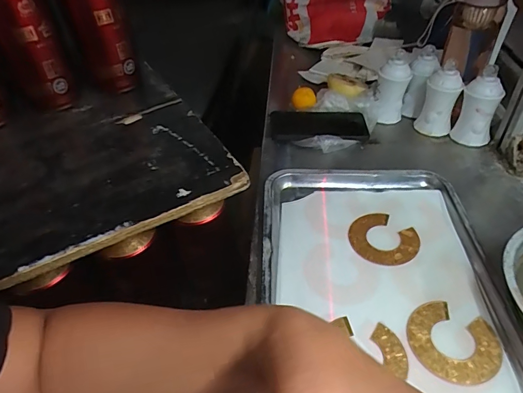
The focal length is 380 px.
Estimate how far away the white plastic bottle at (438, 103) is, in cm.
64.1
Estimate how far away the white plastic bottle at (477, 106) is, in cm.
60.9
